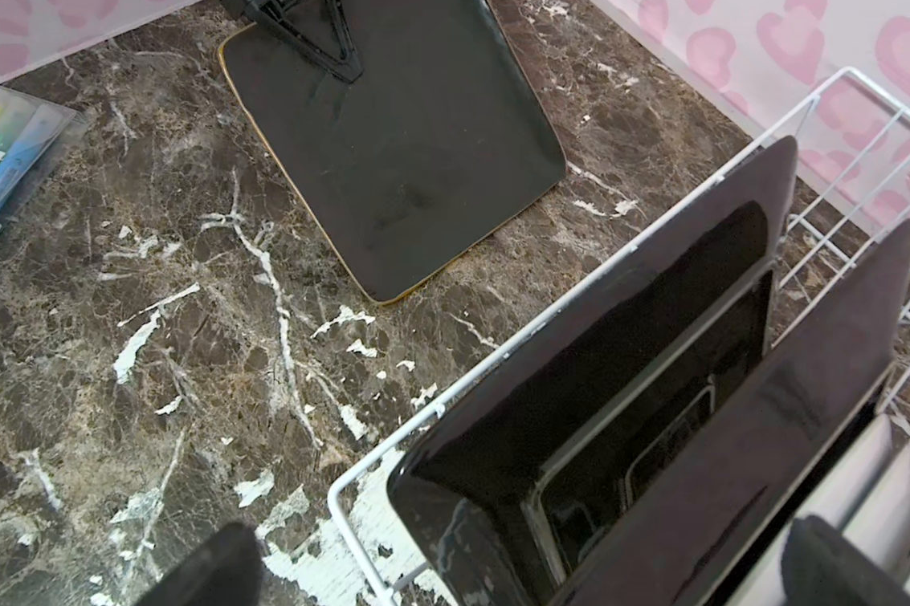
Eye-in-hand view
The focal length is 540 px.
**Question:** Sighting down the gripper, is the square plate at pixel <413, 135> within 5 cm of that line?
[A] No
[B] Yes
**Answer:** [A] No

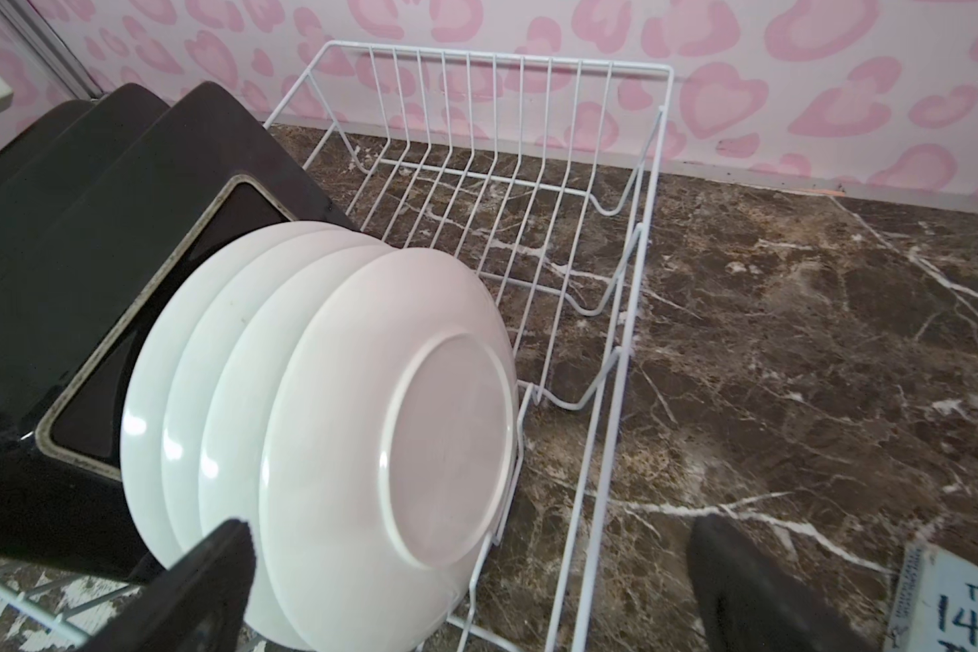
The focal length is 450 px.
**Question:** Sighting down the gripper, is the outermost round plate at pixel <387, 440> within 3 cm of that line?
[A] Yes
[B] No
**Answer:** [B] No

